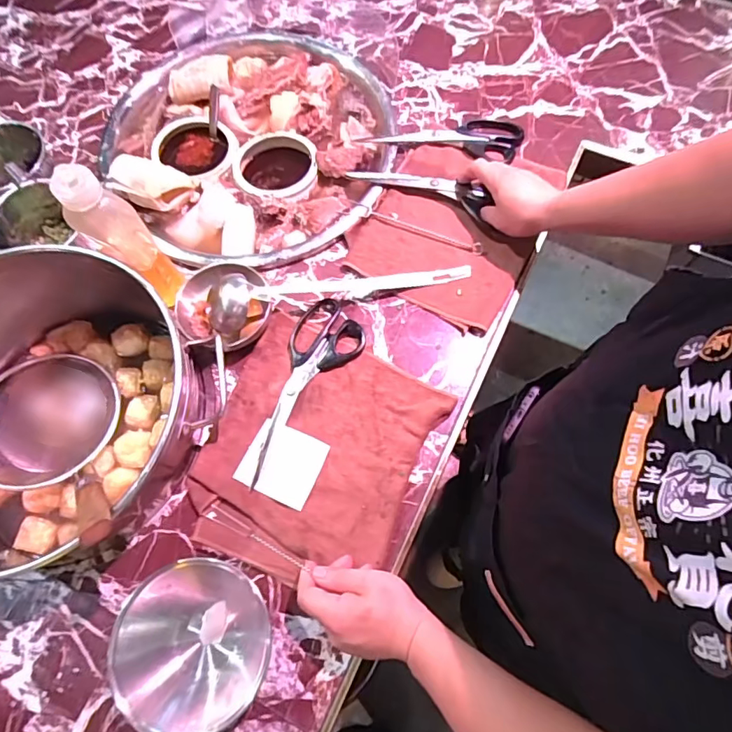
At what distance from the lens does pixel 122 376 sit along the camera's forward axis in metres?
0.687

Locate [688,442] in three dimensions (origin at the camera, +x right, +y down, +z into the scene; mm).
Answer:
(170, 40, 259)

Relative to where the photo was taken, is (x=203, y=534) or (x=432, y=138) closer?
(x=203, y=534)

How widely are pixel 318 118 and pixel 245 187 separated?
0.156 metres

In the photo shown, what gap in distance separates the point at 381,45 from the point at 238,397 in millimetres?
632

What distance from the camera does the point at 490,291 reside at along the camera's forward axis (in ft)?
2.111

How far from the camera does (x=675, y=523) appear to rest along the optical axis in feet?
0.786

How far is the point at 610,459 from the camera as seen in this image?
0.965 ft

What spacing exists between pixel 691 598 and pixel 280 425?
1.444 feet

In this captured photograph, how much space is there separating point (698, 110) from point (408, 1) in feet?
1.674

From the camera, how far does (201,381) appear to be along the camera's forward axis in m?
0.618

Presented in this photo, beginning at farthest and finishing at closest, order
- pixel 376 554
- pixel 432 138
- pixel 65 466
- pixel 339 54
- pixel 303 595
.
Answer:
pixel 339 54 > pixel 432 138 > pixel 65 466 > pixel 376 554 > pixel 303 595

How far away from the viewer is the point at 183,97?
77.6 cm

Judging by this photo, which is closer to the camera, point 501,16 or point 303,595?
point 303,595

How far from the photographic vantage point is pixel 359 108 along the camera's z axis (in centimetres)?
76.4

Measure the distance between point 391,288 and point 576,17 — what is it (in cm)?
62.2

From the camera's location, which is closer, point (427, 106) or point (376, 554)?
point (376, 554)

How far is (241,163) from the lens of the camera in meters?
0.742

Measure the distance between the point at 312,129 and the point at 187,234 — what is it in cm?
24.5

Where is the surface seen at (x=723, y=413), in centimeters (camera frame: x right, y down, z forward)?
(17.5, 2.4, 24.1)

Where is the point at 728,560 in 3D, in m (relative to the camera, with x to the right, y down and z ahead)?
(0.157, 0.084, 0.213)

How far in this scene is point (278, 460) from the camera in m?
0.572

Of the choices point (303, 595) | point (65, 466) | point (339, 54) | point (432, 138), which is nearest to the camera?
point (303, 595)
